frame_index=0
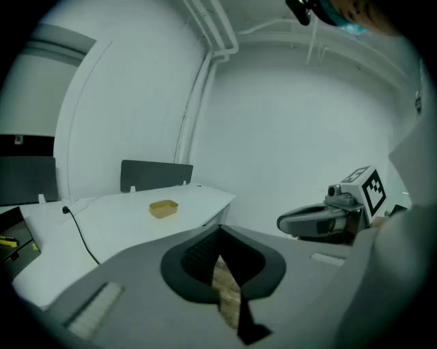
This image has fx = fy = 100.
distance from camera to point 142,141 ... 743 mm
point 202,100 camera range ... 1237 mm
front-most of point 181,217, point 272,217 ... Point 181,217
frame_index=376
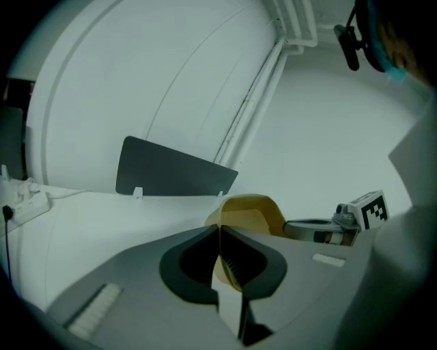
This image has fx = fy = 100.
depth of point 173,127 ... 479 mm
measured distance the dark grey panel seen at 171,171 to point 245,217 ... 391 mm
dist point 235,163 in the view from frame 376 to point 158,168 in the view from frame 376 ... 660 mm
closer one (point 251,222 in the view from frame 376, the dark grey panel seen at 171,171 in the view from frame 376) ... Point 251,222 in the view from frame 376
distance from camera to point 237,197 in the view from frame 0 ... 1235 mm
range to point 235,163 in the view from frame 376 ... 908 mm
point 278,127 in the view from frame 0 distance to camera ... 1027 mm
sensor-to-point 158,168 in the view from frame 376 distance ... 399 mm
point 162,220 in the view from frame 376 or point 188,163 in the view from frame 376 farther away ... Point 188,163 in the view from frame 376
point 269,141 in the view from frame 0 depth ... 1078 mm
